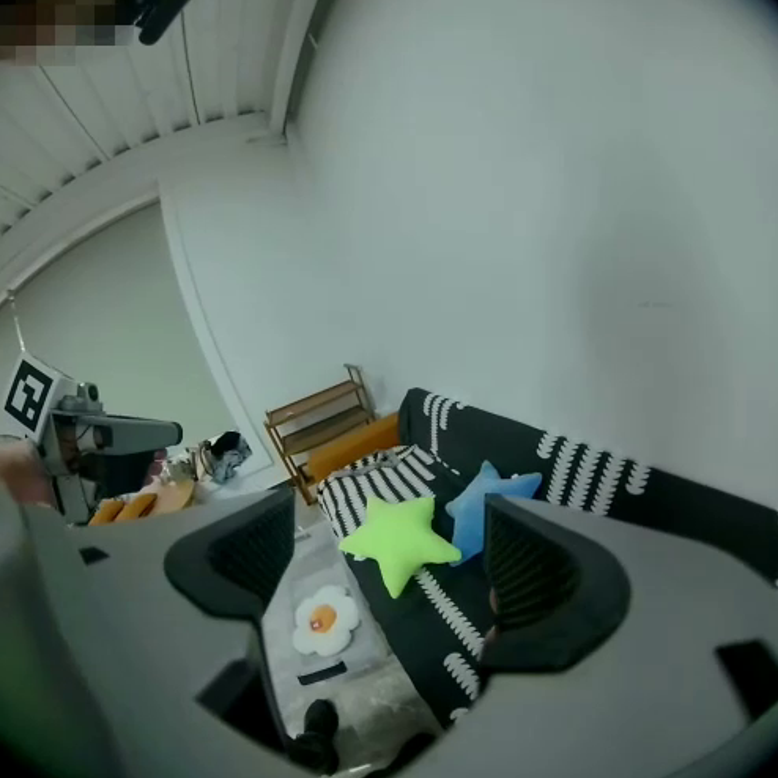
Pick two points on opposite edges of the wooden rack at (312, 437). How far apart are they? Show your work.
Real span ≈ 72.2 cm
Edges: (283, 461), (372, 408)
Span in pixels = √((372 − 283)² + (461 − 408)²) = 104 px
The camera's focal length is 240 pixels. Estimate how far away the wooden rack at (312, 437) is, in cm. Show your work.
Distance from the camera = focal length × real span / span in pixels = 240 × 72.2 / 104 = 166.6 cm
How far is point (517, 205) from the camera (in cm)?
47.2
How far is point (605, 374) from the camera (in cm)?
45.0
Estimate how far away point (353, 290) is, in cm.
147.5
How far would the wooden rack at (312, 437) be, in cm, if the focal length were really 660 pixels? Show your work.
Distance from the camera = focal length × real span / span in pixels = 660 × 72.2 / 104 = 458.2 cm
